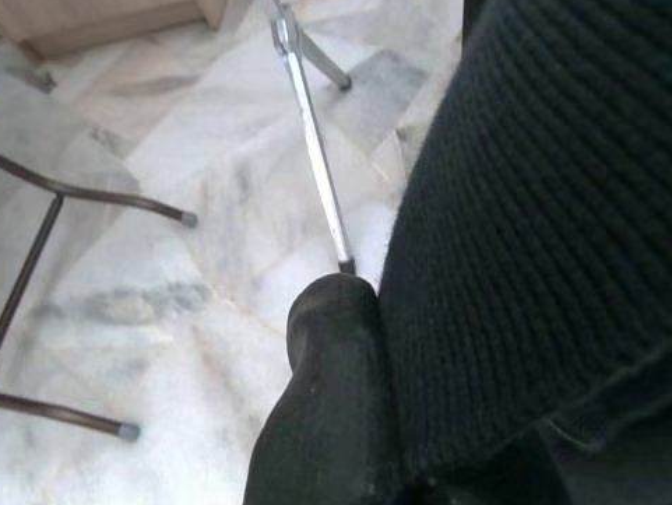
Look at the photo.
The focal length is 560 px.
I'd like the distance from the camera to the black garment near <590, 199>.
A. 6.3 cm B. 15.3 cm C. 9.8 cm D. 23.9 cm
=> A
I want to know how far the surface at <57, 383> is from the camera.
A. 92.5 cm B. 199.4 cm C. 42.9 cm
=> A
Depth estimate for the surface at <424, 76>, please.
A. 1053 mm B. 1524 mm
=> A
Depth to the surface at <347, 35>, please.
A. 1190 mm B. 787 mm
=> A
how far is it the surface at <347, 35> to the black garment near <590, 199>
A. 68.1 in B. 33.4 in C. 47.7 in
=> C
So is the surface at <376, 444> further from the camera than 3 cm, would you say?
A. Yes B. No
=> A
